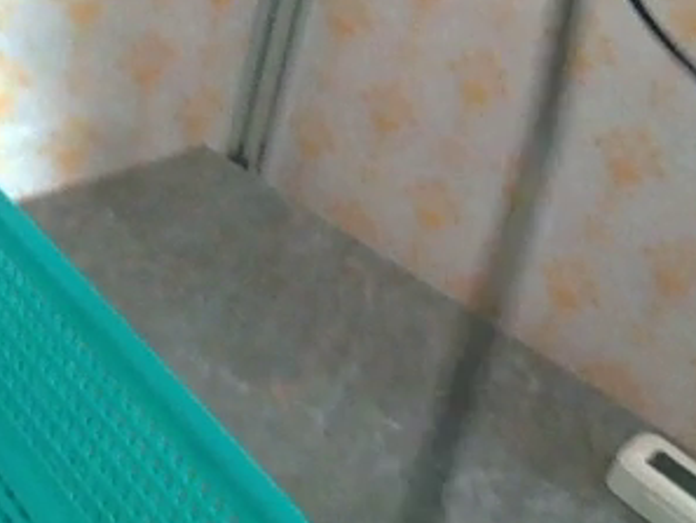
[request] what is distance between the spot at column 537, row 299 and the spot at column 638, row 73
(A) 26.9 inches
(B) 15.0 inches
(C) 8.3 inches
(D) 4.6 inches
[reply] (C) 8.3 inches
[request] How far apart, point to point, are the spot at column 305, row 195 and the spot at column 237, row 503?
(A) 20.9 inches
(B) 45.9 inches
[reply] (A) 20.9 inches
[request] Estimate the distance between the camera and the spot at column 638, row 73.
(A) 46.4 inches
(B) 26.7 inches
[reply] (B) 26.7 inches
